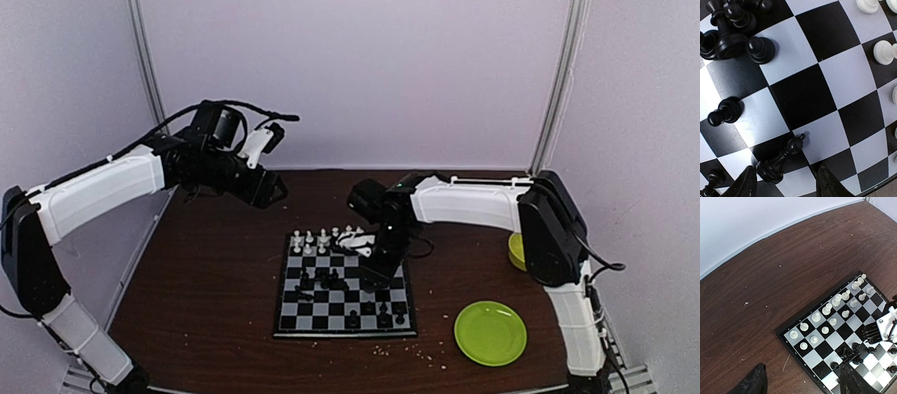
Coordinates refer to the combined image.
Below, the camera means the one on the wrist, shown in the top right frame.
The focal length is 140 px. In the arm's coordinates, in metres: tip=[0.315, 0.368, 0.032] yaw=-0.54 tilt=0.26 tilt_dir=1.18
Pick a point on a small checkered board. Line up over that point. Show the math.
Small checkered board: at (814, 86)
Going straight down, the gripper lands at: (786, 172)
Gap right in the picture ~ 0.018 m
Gap up in the picture ~ 0.062 m
Picture right, in the arm's axes = (cos(yaw), sin(yaw)) = (cos(-0.54), sin(-0.54)) = (0.858, -0.514)
Picture up, in the arm's axes = (-sin(yaw), cos(yaw)) = (0.514, 0.858)
Move = gap right * picture right + gap up * picture up = 0.018 * (0.858, -0.514) + 0.062 * (0.514, 0.858) = (0.047, 0.044) m
New position = tip + move = (0.315, 0.368) + (0.047, 0.044) = (0.362, 0.412) m
Length of the move = sqrt(0.047**2 + 0.044**2) = 0.064 m
Already lined up (within 0.02 m)? 0.064 >= 0.02, so no
